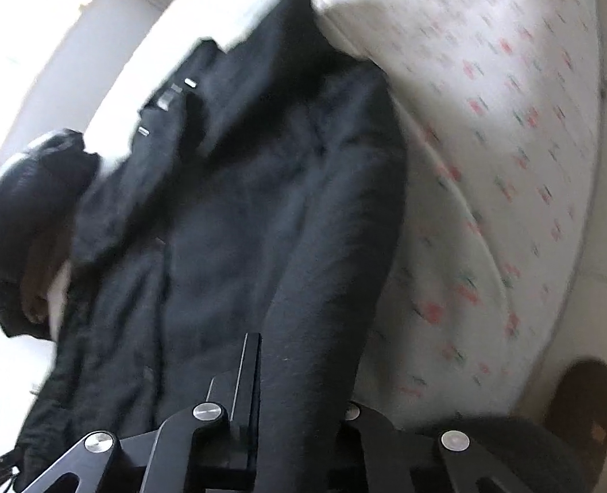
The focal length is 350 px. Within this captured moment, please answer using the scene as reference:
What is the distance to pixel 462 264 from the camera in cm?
19.8

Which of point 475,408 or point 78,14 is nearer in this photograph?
point 475,408

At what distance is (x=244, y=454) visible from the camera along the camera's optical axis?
72 mm

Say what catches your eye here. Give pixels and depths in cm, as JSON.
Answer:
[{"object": "coat", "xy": [231, 204], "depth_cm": 34.8}]

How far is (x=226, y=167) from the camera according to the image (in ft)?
1.246

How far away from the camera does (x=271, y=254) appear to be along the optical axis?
283mm

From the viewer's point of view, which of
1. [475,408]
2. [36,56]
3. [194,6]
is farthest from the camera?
[36,56]

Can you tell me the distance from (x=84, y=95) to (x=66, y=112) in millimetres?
179

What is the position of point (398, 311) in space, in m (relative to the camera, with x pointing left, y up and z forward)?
(-0.057, -0.039, 0.206)

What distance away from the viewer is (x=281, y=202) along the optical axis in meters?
0.301

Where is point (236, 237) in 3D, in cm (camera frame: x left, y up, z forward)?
(6.1, 0.9, 32.3)

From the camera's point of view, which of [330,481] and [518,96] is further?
[518,96]

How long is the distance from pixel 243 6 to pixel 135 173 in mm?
486

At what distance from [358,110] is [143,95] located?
856 mm

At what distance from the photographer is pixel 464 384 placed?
182 millimetres

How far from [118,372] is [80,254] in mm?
275

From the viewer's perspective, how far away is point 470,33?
9.98 inches

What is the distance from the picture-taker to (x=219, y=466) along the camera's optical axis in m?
0.067
